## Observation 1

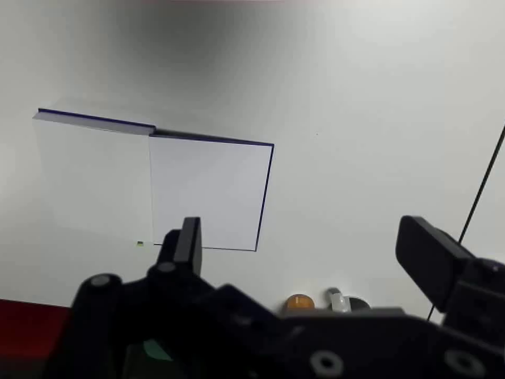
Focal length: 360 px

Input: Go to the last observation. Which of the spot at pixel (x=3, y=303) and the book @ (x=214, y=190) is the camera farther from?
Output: The spot at pixel (x=3, y=303).
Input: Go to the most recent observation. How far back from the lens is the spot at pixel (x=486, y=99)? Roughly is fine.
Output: ~0.52 meters.
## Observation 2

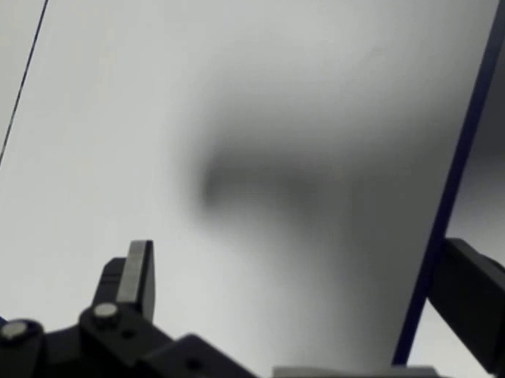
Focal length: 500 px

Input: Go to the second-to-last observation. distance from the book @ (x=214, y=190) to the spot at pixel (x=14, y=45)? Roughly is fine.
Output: ~0.39 meters.
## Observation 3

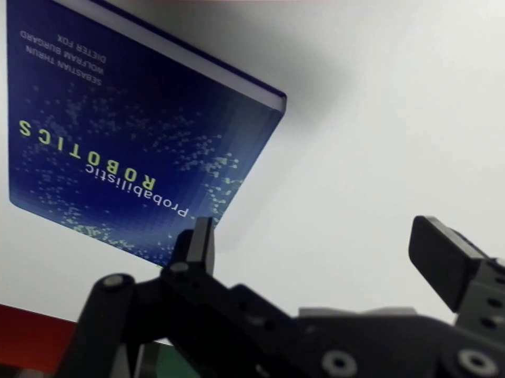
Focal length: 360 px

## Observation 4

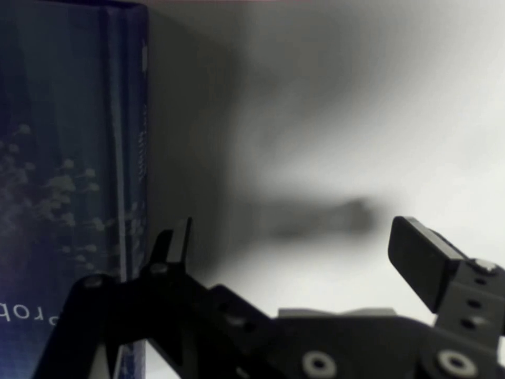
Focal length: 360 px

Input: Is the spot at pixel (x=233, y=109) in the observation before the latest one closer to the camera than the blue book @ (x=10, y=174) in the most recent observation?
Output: No.
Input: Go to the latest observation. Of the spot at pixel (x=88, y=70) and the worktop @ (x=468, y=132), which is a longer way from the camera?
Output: The worktop @ (x=468, y=132).
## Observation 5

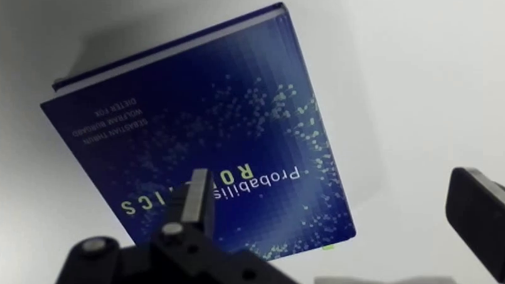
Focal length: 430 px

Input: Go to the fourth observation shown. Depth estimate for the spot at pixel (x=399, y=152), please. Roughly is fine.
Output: ~0.17 meters.
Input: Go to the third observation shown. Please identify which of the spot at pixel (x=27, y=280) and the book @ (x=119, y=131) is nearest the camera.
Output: The book @ (x=119, y=131).
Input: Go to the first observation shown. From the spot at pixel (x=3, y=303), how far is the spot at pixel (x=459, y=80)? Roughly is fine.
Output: ~1.25 meters.
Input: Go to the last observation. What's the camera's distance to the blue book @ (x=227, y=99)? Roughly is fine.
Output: ~0.34 meters.
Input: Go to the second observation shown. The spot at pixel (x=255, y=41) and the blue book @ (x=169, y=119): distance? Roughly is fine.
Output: ~0.05 meters.
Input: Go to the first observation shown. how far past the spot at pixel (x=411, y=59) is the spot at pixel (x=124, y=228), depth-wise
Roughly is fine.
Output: ~0.17 meters.
